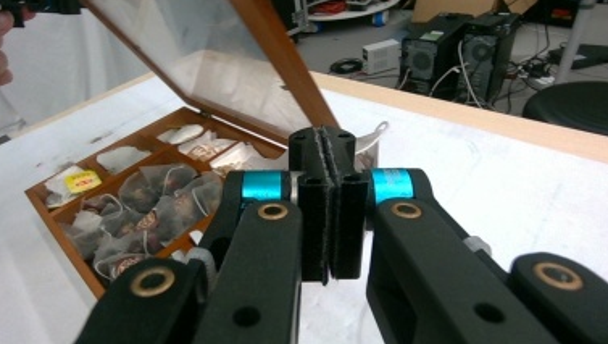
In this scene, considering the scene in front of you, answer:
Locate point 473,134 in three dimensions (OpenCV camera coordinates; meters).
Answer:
(0.190, -0.042, 0.402)

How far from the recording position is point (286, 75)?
0.200 m

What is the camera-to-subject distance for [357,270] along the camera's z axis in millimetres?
97

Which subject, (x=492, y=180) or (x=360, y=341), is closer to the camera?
(x=360, y=341)

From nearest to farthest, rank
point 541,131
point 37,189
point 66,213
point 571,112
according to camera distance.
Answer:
point 66,213 → point 37,189 → point 541,131 → point 571,112

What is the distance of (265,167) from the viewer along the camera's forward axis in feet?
1.075

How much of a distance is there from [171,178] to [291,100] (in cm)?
15.5

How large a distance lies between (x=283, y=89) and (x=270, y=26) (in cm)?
6.0

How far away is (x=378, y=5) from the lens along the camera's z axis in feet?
9.004

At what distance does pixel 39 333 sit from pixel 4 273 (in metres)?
0.099

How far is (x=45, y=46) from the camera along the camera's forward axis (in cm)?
147.5

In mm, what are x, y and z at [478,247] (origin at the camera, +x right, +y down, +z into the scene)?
(37, 16, 76)

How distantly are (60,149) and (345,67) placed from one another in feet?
6.340

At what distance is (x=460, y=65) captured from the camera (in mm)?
1600

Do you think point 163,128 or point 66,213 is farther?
point 163,128

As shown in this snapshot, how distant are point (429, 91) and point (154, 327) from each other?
1.701 metres

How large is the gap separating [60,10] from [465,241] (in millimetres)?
362

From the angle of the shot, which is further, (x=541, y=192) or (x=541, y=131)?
(x=541, y=131)

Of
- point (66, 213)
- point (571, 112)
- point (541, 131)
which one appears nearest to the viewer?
point (66, 213)

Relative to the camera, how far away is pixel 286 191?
0.092 metres

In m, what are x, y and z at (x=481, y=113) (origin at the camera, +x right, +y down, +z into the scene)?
(0.230, -0.076, 0.465)

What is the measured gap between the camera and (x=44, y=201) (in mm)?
344

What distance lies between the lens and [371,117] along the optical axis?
46.0cm
